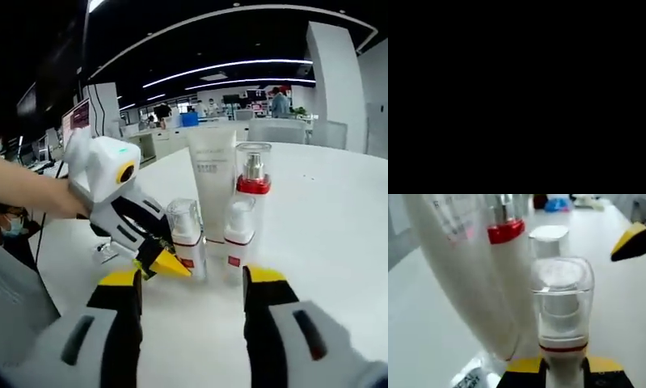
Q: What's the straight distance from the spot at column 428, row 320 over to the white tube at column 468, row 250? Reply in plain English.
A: Straight-line distance, the spot at column 428, row 320 to the white tube at column 468, row 250: 23.8 centimetres.
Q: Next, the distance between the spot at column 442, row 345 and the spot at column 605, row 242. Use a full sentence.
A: From the spot at column 442, row 345 to the spot at column 605, row 242 it is 43.1 centimetres.
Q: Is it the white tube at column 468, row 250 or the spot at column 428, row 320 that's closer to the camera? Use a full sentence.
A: In this photo, of the white tube at column 468, row 250 and the spot at column 428, row 320, the one closer to the camera is the white tube at column 468, row 250.
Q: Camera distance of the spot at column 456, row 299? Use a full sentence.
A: The spot at column 456, row 299 is at a depth of 8.3 centimetres.
